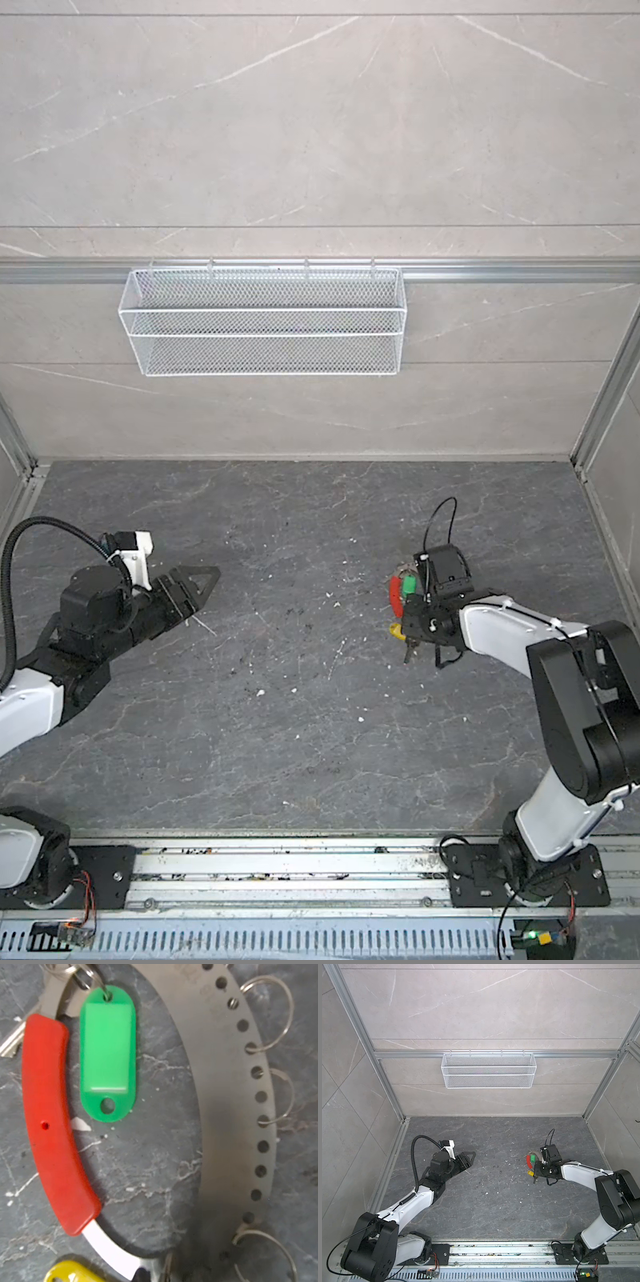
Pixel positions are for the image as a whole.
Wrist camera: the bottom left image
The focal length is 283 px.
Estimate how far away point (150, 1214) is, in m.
0.110
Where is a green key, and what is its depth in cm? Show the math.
Pixel: (108, 1054)
Endpoints: (79, 1054), (136, 1054)
Size in the image = 136 − 79 = 57 px
True size ≈ 2.2 cm
Depth = focal length × true size ÷ size in the image = 283 × 2.2 ÷ 57 = 10.9 cm
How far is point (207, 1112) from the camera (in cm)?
10.5
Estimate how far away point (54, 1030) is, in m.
0.112
